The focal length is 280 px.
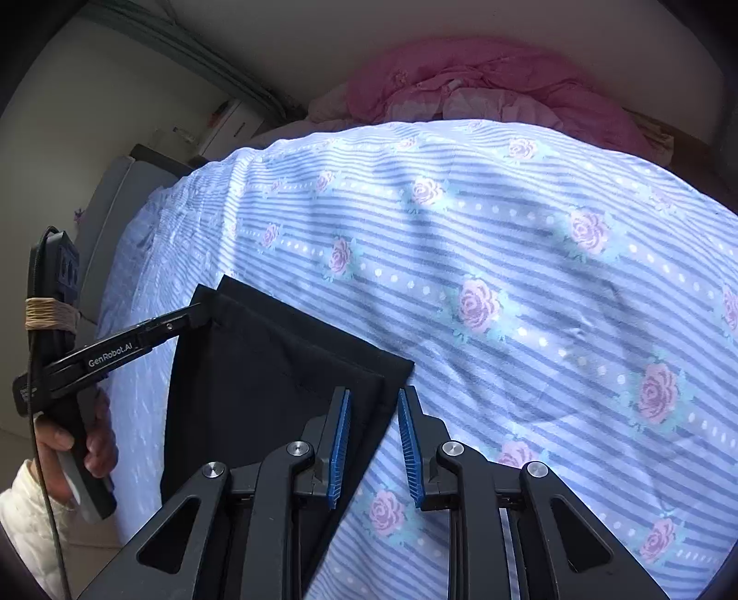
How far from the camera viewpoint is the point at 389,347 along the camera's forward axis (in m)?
0.132

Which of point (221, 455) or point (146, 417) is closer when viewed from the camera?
point (221, 455)

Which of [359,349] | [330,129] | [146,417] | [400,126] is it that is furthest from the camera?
[330,129]

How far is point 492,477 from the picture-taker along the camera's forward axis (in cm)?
6.2

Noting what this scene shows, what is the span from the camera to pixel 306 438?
0.085 metres

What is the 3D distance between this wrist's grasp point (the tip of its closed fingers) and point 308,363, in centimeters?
4.1

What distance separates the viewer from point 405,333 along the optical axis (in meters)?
0.128

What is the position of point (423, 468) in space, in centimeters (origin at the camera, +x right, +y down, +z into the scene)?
(1.5, 4.4, 7.2)

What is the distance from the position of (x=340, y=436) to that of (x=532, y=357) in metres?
0.076

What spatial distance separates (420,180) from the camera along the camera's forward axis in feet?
0.482

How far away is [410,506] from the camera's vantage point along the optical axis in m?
0.102

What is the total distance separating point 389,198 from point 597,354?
5.24 inches

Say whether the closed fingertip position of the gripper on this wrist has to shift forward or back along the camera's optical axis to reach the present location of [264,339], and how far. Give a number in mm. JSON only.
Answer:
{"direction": "forward", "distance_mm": 41}

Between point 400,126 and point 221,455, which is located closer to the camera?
point 221,455

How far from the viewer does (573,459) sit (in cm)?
7.5

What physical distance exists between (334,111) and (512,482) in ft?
4.427

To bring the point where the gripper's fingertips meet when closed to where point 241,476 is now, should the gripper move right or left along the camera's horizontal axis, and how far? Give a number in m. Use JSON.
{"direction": "left", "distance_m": 0.039}

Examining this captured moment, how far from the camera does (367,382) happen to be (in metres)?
0.127

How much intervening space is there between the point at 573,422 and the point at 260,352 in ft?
0.563

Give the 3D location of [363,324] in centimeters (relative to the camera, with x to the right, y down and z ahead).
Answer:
(-0.4, 0.6, 14.2)

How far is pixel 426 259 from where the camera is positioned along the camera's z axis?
0.131 meters

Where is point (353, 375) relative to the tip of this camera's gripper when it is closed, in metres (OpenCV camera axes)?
(-0.010, -0.007, 0.003)

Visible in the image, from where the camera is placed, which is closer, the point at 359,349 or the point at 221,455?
the point at 359,349

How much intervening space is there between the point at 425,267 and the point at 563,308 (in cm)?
6.5

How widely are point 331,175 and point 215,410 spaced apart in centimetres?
19.4

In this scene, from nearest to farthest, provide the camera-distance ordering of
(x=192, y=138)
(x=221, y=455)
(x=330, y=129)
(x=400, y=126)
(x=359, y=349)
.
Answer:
(x=359, y=349), (x=221, y=455), (x=400, y=126), (x=330, y=129), (x=192, y=138)

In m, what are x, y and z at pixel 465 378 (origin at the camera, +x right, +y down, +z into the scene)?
(0.037, 0.026, 0.108)
